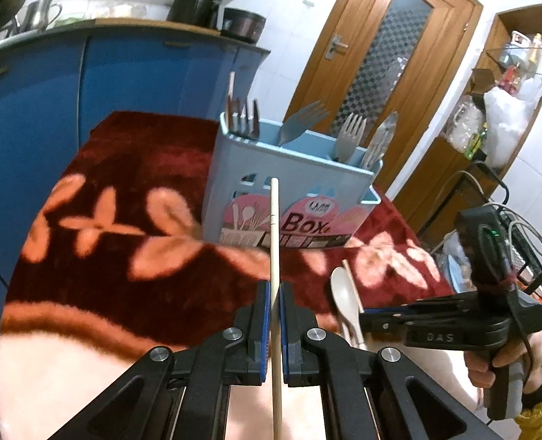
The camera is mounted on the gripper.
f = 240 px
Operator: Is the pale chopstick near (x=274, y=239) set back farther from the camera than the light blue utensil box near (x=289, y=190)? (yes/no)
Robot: No.
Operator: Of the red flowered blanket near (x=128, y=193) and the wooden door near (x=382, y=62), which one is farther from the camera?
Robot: wooden door
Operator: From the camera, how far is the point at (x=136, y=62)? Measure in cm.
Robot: 48.1
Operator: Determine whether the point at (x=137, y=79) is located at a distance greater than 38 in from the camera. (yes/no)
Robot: No.
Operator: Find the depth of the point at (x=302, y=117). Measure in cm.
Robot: 21.3
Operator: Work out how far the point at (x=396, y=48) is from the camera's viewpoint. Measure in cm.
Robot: 100.6
